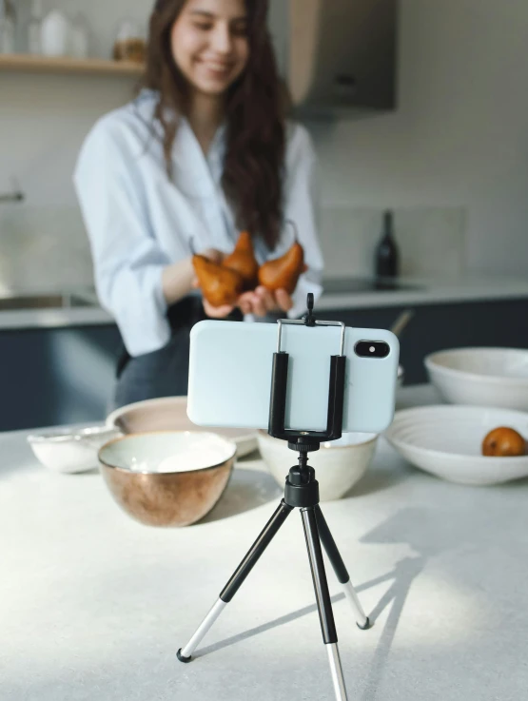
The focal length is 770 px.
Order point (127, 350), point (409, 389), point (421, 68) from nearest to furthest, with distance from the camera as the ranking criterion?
point (409, 389), point (127, 350), point (421, 68)

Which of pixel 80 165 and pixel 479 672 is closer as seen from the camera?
pixel 479 672

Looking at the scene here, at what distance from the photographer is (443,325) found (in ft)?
9.07

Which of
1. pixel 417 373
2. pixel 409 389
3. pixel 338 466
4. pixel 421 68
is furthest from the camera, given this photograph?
pixel 421 68

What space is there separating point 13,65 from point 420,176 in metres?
1.80

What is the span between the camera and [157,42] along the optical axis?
5.68 feet

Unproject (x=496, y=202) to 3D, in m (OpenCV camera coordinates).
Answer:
(1.10, -0.70, 3.66)

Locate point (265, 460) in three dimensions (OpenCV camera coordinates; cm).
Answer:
(0, 13, 90)

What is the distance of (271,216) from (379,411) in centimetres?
140

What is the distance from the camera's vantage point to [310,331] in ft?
1.65

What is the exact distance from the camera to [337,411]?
1.66 ft

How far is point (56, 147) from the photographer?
275cm

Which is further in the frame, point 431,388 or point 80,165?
point 80,165

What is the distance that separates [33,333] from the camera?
7.13ft

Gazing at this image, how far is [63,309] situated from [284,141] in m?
0.80

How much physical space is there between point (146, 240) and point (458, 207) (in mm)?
2222

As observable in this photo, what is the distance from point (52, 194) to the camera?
278 centimetres

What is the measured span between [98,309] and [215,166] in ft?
2.02

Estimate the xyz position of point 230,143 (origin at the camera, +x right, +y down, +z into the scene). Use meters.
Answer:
(-0.08, -0.50, 1.85)

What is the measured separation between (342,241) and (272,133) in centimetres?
146

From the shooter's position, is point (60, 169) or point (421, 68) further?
point (421, 68)

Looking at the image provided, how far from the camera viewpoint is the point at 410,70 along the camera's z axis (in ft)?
11.0

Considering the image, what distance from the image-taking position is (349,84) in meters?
2.80
